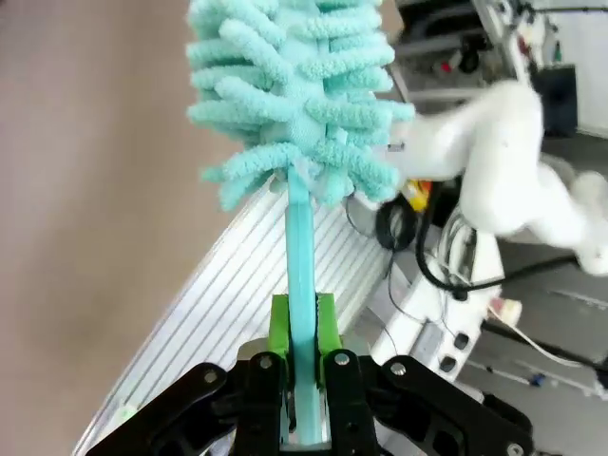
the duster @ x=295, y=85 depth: 11.2 cm
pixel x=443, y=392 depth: 9.0 cm
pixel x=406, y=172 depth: 60.1 cm
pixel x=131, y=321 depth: 38.2 cm
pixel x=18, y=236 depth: 28.1 cm
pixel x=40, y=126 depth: 27.5 cm
